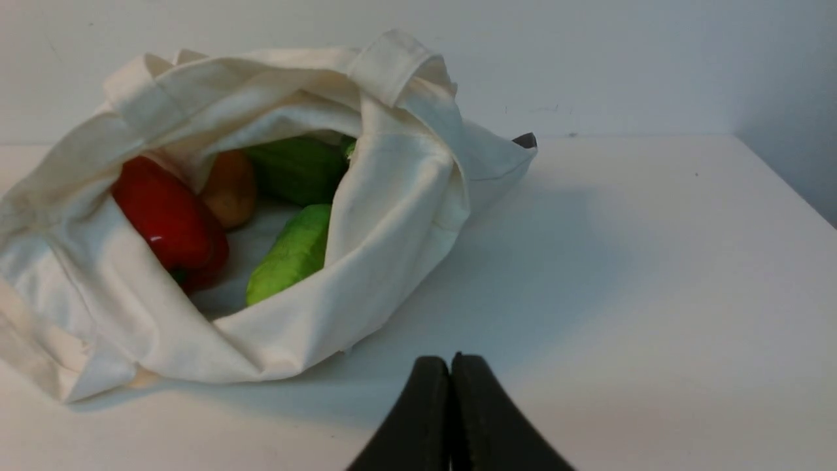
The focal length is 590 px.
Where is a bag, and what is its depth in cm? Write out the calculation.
Location: (100, 318)
Endpoints: (246, 53), (281, 377)
Apparent size = √((281 - 246)² + (377 - 53)²) = 326 px
Physical size ≈ 15.6 cm
Distance from the camera = focal length · physical size / apparent size = 590 · 15.6 / 326 = 28.2 cm
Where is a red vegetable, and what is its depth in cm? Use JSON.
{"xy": [170, 216], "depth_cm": 34.1}
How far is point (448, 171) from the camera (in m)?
0.292
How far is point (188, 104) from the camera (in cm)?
30.2
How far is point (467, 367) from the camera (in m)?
0.110
